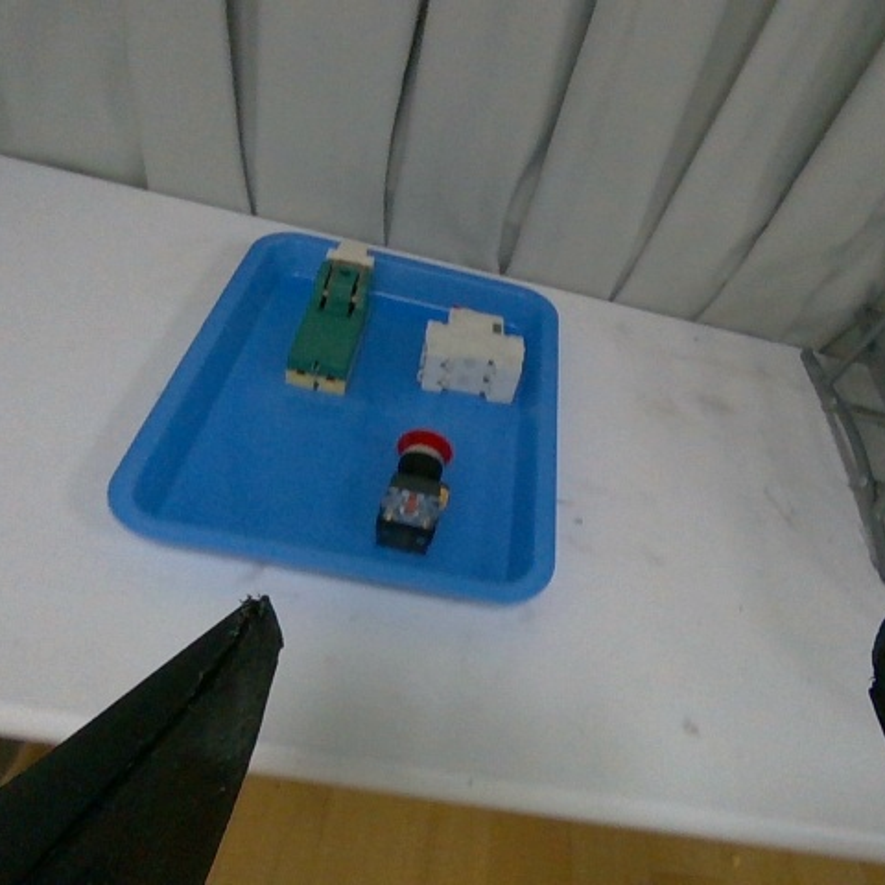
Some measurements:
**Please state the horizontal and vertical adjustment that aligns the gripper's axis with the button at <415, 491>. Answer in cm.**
Left by 5.9 cm / down by 18.0 cm.

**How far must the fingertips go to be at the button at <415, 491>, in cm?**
36.1 cm.

